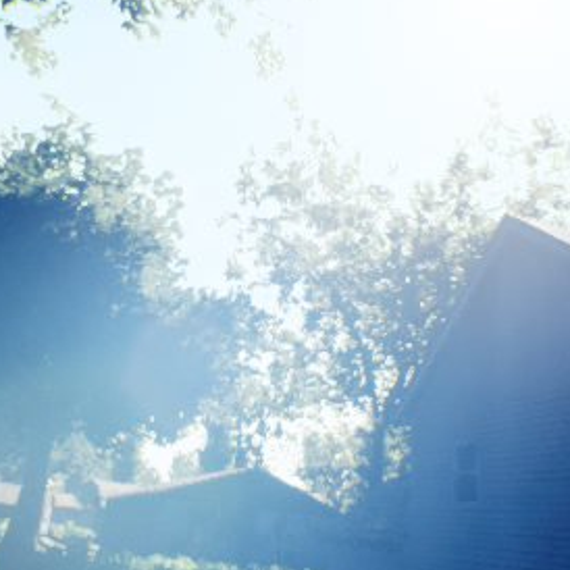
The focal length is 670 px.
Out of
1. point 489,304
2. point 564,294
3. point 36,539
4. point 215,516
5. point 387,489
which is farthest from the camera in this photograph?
point 36,539

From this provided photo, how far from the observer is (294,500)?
122ft

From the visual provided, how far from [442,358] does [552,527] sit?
5.78 metres

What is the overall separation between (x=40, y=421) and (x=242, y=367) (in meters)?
14.5

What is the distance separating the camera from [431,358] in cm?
1860

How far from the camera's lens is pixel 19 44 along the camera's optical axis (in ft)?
30.9

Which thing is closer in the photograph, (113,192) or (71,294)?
(71,294)

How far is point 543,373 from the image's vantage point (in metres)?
15.2

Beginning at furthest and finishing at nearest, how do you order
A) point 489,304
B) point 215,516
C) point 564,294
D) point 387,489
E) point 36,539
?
point 36,539 → point 215,516 → point 387,489 → point 489,304 → point 564,294

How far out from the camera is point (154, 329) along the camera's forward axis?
39966 millimetres

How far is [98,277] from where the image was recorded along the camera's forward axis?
1417 inches

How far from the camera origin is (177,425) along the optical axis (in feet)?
139

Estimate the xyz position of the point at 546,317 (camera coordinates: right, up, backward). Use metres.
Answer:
(5.93, -0.74, -15.56)

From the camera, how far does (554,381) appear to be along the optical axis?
14.9 metres

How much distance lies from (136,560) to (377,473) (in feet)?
53.0

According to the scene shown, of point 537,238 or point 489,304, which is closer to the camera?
point 537,238

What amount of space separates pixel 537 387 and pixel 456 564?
497 cm

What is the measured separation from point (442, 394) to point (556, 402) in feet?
14.1

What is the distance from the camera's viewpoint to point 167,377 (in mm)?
39135

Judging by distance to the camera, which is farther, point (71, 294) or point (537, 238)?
point (71, 294)

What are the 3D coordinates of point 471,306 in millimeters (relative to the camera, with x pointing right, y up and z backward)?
(4926, -587, -18079)

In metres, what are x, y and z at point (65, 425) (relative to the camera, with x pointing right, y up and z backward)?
(-15.92, -10.12, -47.20)

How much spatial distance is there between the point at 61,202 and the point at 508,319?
104ft
